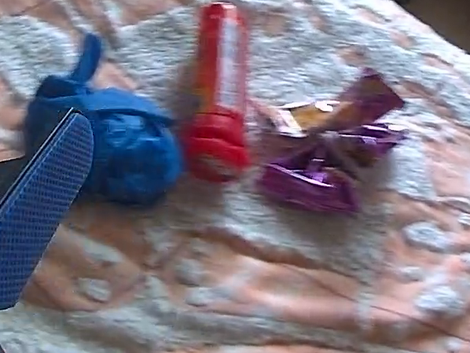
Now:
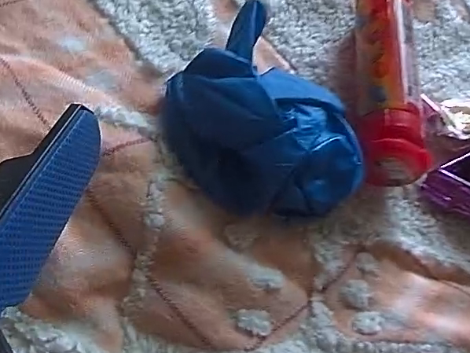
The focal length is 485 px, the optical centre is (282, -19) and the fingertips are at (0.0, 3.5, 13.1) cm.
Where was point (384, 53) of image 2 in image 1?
[206, 67]
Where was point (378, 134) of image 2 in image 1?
[194, 135]
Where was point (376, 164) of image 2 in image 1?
[198, 161]
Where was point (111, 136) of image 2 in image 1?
out of view
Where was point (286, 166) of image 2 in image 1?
[101, 162]
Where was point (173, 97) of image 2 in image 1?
[27, 115]
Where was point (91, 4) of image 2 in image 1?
out of view
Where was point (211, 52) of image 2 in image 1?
[52, 78]
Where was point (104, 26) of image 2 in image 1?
out of view
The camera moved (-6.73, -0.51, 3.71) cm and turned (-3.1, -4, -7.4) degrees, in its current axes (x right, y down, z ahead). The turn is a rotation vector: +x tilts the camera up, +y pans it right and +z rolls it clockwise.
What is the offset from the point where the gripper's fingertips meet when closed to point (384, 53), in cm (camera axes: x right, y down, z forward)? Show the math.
In image 1: (206, 67)
Lens distortion: small
With the camera's turn undone = (206, 67) rotated by (3.1, 4, 7.4) degrees = (232, 31)
Shift in x = 232 - 384 = -152 px
Pixels from centre = 232 - 282 = -50 px
Depth = (focal length * move right - pixels from centre * move ahead) / shift = (485 * (-6.73) - (-50) * 3.71) / (-152) = (-3264.05 - (-185.5)) / (-152) = -3078.55 / (-152) = 20.3 cm
Right of the camera: about 4.4 cm
Down from the camera: about 3.0 cm
From the fingertips = (right, down, depth) - fingertips = (4.4, 3.0, 20.3) - (0.0, 3.5, 13.1) = (4.4, -0.5, 7.2) cm
Between the fingers? no
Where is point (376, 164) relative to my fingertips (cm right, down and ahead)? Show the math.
In image 1: (198, 161)
Lens distortion: too large to triangulate
Depth: about 16.9 cm
Right of the camera: about 3.5 cm
Down from the camera: about 6.8 cm
From the fingertips = (right, down, depth) - fingertips = (3.5, 6.8, 16.9) - (0.0, 3.5, 13.1) = (3.5, 3.3, 3.8) cm
Between the fingers? no
